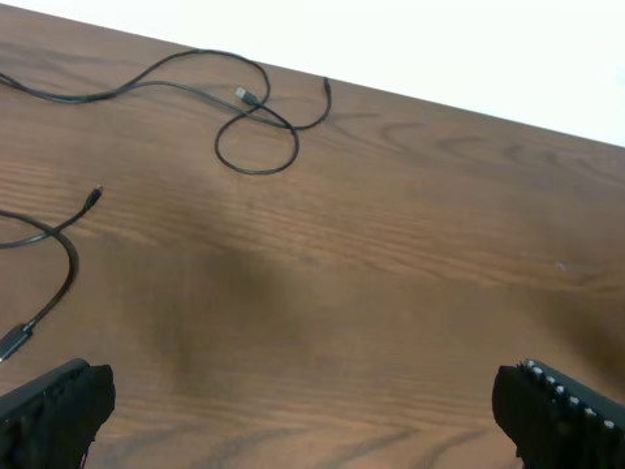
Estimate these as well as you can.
How far does the camera sit from point (429, 305), in centimetres? Roughly is fine.
52
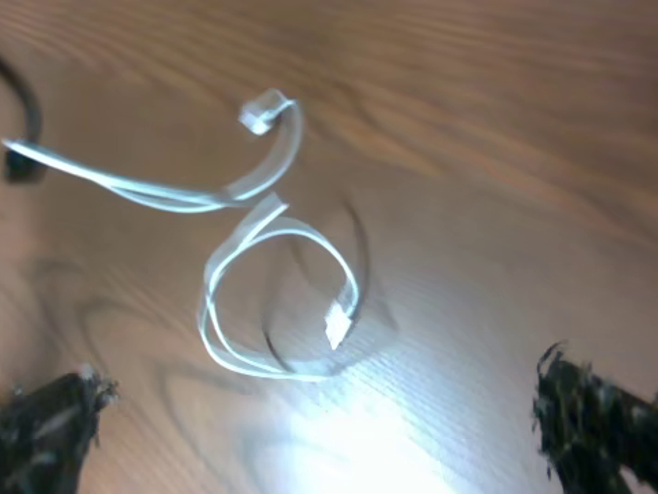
How far does the camera sit from point (440, 365), in centimetres? Roughly is fine.
26
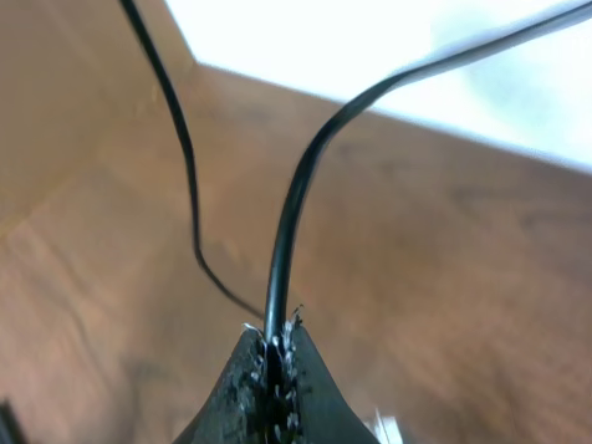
How far does the camera sit from point (15, 347), in centimetres? Roughly is fine.
63
